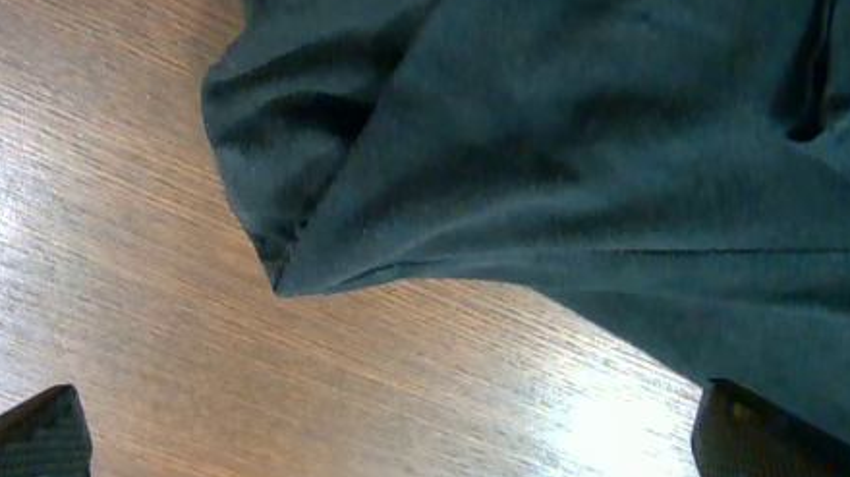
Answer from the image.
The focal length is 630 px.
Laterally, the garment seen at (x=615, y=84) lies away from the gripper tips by 62 mm right.
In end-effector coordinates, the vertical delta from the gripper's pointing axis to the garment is 23 mm up.
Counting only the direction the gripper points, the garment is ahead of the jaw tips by 101 mm.
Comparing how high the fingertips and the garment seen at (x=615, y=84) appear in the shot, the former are lower.
